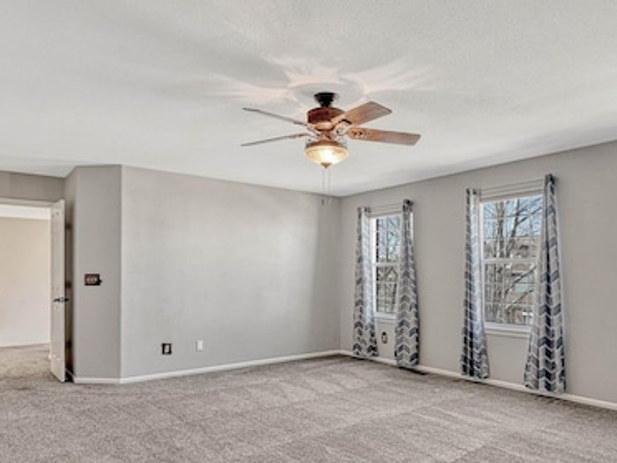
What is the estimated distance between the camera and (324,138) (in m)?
3.47

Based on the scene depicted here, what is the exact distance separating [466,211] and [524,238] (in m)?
0.75

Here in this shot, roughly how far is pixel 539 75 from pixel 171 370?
512 cm

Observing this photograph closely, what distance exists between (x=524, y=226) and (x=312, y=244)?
320cm

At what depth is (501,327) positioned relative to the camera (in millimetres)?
5414

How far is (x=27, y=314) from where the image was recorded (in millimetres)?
9436

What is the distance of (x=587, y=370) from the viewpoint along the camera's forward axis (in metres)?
4.53

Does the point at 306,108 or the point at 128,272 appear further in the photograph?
the point at 128,272

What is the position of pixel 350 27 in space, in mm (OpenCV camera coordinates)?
(228, -1039, 2615)

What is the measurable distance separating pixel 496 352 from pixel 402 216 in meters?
2.24

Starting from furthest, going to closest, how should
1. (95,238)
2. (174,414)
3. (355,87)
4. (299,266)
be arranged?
(299,266) > (95,238) > (174,414) > (355,87)

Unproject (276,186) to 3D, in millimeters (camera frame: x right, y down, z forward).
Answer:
(-446, -616, 7132)

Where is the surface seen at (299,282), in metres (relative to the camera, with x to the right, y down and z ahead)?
(-0.12, 0.80, 7.33)

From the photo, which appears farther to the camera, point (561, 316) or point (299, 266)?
point (299, 266)

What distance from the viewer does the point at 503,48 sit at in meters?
2.82

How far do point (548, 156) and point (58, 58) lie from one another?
4502 mm

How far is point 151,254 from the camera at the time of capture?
606cm

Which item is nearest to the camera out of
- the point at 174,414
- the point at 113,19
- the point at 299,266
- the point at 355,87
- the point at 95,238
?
the point at 113,19

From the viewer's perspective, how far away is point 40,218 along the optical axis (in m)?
9.91

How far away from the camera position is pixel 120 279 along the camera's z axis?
5836mm

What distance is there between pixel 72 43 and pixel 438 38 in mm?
2015

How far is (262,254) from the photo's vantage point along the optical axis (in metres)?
6.99

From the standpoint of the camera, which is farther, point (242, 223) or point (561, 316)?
point (242, 223)
